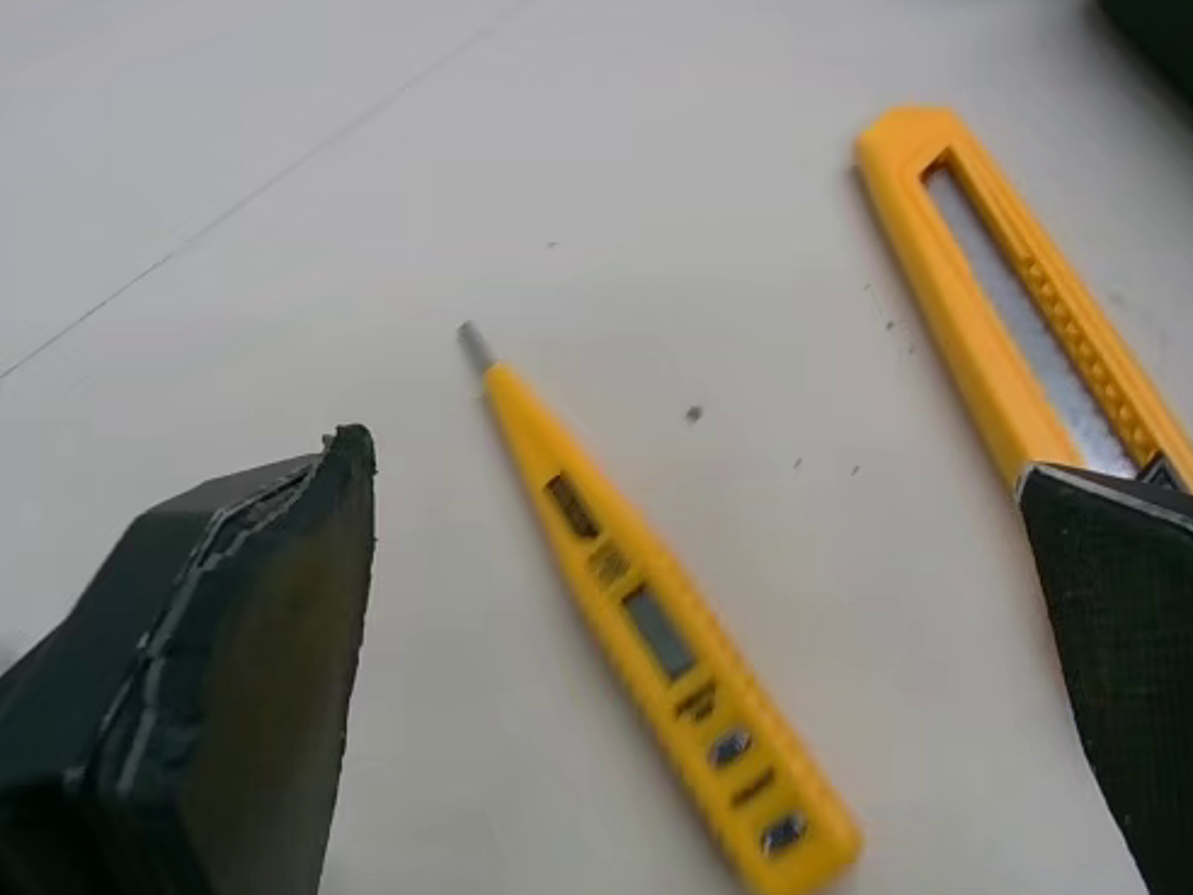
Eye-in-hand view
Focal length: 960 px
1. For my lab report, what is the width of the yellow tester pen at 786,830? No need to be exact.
2 cm
